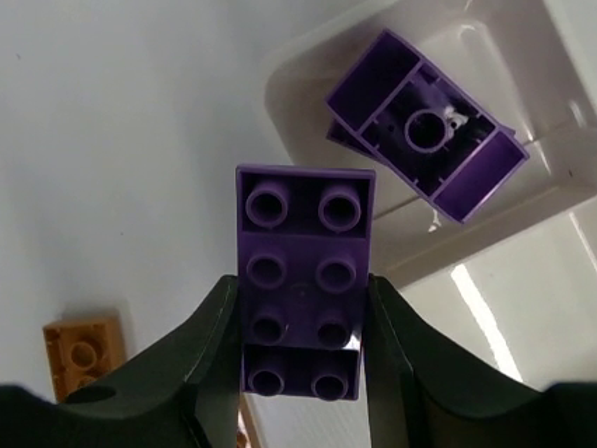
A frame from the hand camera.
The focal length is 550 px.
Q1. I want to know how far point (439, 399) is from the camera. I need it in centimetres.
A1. about 6.8 cm

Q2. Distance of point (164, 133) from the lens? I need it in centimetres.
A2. about 24.2 cm

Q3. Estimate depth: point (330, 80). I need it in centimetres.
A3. about 20.6 cm

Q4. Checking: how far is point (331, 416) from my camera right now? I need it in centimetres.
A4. about 25.0 cm

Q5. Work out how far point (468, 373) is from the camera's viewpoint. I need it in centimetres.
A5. about 8.2 cm

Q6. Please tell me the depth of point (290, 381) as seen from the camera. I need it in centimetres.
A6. about 14.0 cm

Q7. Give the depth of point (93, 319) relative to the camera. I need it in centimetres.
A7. about 25.1 cm

